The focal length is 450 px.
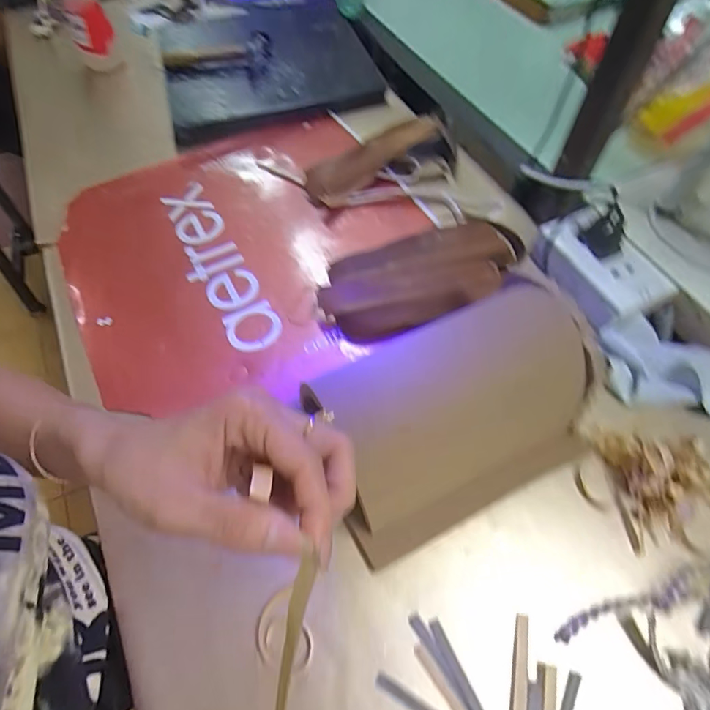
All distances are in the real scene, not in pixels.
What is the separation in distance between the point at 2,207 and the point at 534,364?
62.93 inches

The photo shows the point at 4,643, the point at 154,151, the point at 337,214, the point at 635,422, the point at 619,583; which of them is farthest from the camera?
the point at 154,151

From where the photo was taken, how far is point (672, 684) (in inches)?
12.01

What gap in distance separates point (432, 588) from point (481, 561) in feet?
0.14

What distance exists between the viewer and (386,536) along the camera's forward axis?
34.2 centimetres

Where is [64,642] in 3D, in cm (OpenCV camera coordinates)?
(-18.1, 17.9, 26.7)

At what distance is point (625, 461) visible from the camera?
0.38 metres

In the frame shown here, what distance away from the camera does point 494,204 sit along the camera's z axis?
0.52 m

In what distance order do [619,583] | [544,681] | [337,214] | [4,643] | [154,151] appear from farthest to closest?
[154,151] → [337,214] → [619,583] → [544,681] → [4,643]

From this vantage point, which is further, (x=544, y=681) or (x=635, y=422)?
(x=635, y=422)

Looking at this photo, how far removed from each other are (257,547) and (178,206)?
1.658ft

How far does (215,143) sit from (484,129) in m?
0.36

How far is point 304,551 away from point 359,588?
0.19 metres

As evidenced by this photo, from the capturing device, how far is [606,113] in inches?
16.91

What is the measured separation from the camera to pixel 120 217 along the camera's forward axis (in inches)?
22.22

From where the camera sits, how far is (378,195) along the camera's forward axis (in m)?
0.55

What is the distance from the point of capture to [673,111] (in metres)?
0.54

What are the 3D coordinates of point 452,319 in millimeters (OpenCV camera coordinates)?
(74, -26, 351)

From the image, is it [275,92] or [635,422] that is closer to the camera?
[635,422]

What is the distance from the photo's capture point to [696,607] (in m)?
0.33

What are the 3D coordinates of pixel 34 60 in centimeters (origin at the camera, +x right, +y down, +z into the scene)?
(-59.1, -54.1, 83.4)

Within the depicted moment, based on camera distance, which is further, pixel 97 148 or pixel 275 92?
pixel 97 148

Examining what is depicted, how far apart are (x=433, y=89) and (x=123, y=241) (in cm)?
58.3
